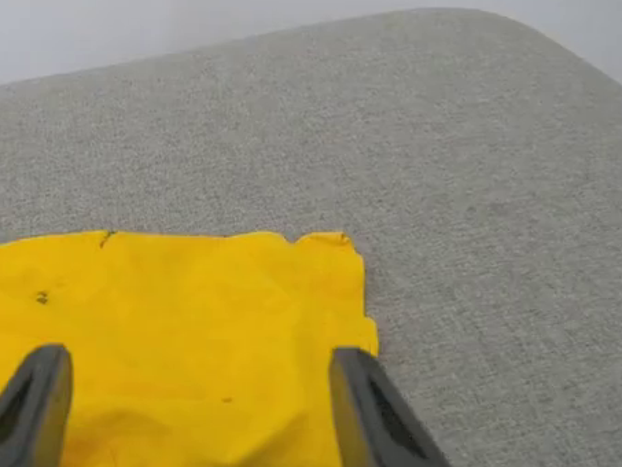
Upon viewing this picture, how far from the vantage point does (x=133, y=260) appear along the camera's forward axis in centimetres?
25.3

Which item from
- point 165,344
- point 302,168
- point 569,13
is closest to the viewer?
point 165,344

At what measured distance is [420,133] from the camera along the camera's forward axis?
1.189 feet

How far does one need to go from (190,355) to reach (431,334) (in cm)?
8.8

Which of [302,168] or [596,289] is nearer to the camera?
[596,289]

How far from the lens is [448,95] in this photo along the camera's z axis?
392 millimetres

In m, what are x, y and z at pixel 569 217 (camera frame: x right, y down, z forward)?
(0.106, -0.006, 0.304)

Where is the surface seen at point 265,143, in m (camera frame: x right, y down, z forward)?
(-0.025, -0.047, 0.355)

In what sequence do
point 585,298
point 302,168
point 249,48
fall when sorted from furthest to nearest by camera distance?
point 249,48, point 302,168, point 585,298

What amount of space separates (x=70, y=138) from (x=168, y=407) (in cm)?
21.3

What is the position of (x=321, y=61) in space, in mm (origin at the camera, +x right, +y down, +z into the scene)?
(5, -106, 431)

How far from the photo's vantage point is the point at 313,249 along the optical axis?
26.4 centimetres

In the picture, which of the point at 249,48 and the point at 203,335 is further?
the point at 249,48

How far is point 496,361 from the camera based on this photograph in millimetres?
243

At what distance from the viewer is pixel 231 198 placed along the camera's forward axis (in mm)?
315

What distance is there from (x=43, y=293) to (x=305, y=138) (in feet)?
0.557

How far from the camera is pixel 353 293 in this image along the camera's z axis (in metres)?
0.250

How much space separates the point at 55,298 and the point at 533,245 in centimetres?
19.0

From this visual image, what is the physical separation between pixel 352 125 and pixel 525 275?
0.133m

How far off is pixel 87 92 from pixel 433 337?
0.267 meters

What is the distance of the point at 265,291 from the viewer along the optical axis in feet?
0.800

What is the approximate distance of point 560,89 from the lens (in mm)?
391

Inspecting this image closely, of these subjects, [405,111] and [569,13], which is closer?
[405,111]
